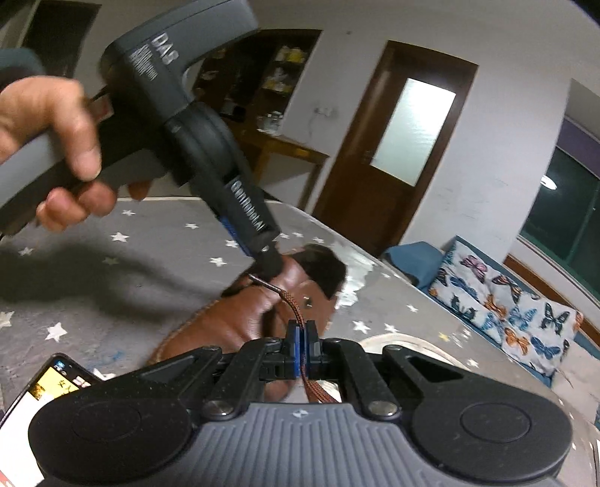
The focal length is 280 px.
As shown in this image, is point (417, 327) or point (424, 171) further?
point (424, 171)

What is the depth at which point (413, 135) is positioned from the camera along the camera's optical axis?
7.038 feet

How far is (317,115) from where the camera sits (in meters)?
2.409

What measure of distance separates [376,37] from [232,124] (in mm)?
1583

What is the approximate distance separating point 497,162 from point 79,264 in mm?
2210

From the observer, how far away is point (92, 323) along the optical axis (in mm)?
192

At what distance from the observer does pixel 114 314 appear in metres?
0.214

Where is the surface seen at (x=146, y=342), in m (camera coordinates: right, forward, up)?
(-0.133, 0.208, -0.072)

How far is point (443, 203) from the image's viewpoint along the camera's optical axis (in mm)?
1833

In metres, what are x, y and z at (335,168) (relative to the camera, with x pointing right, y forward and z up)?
(0.312, 2.375, 0.803)

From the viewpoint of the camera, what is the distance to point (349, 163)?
2.385 metres

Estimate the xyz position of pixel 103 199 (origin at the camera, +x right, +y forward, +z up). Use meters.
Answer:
(-0.107, 0.122, 0.033)

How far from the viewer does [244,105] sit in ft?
11.013

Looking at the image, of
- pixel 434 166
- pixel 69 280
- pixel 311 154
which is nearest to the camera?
pixel 69 280

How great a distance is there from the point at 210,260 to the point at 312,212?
2255mm

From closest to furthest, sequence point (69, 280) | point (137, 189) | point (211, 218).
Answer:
point (137, 189) → point (69, 280) → point (211, 218)

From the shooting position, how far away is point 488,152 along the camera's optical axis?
1561mm

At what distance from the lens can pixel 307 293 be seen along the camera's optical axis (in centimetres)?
23.5

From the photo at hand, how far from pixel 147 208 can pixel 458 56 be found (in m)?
2.427

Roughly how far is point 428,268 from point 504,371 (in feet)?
3.356

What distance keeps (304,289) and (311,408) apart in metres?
0.180

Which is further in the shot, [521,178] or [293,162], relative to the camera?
[293,162]

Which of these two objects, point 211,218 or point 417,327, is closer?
point 417,327
